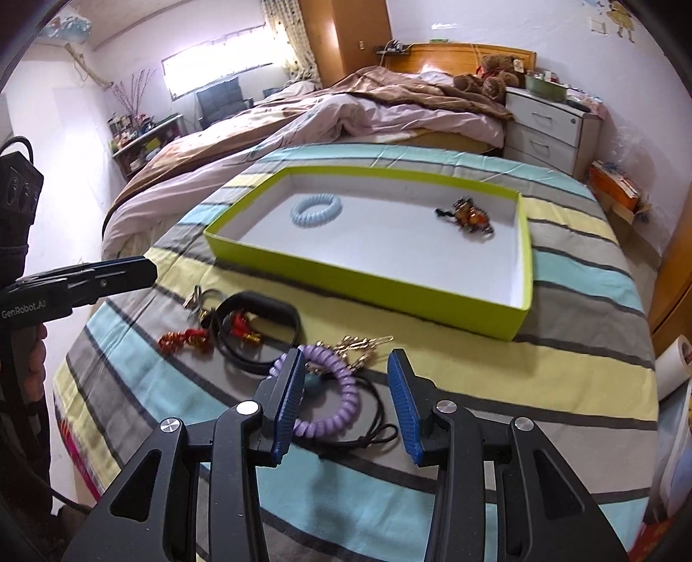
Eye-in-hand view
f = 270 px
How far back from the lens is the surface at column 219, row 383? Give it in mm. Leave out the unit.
161

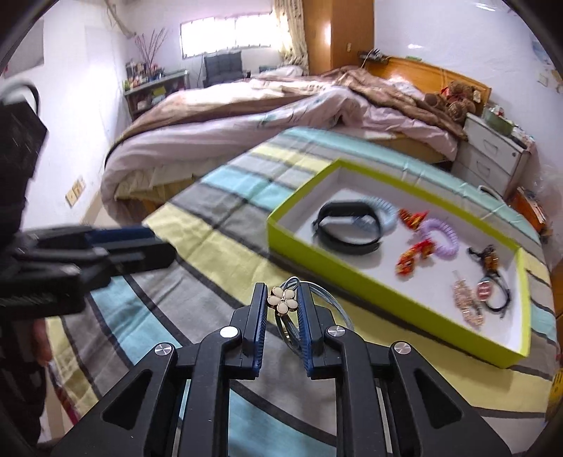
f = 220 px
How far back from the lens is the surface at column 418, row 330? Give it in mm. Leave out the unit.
136

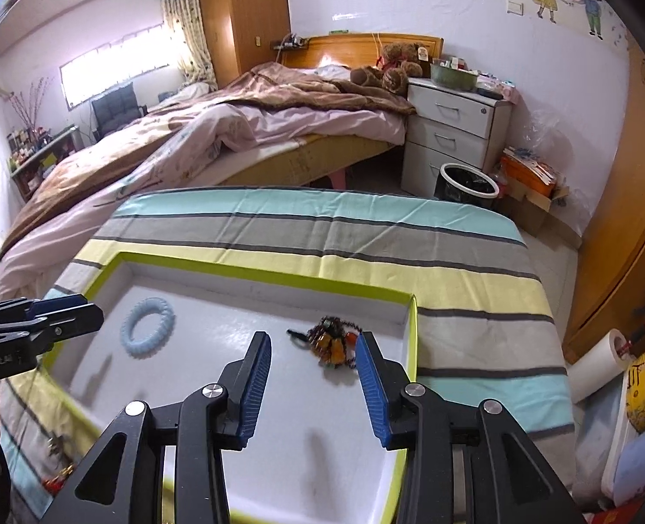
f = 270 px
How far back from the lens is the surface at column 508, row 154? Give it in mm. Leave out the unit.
960

